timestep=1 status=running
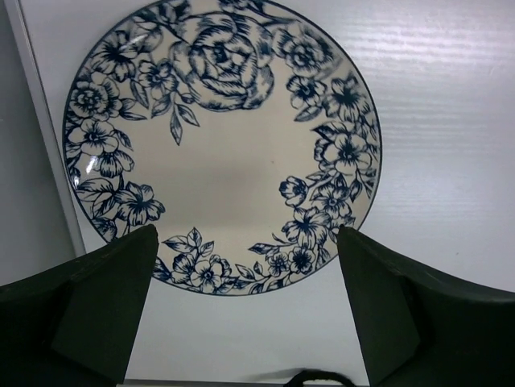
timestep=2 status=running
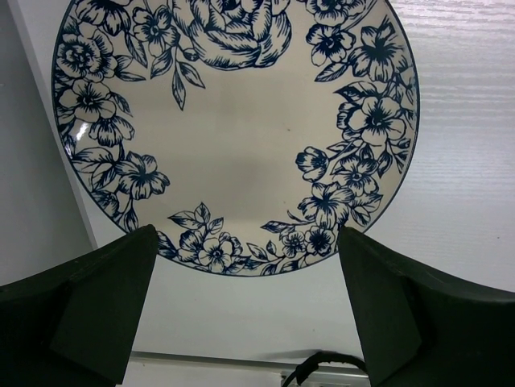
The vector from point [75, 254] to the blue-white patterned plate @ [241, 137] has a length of 20cm.
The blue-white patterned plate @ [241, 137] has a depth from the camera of 21cm.
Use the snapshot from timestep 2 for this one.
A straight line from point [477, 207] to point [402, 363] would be 19cm long.
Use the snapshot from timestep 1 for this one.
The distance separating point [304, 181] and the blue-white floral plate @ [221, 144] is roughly 7cm.
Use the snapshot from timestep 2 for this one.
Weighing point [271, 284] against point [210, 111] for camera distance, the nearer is point [210, 111].
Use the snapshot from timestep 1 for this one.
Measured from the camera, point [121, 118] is 22cm away.
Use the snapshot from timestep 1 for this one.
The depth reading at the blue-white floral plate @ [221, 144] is 23cm.
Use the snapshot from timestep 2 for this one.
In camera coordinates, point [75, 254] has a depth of 29cm.
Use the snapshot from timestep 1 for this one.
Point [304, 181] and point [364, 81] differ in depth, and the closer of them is point [364, 81].
